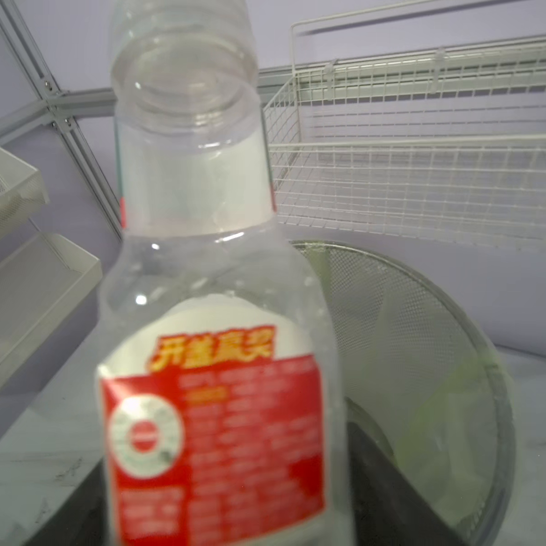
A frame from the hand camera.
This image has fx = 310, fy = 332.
Question: how far the bottle from gripper fingers
In cm, please.
Answer: about 5.0 centimetres

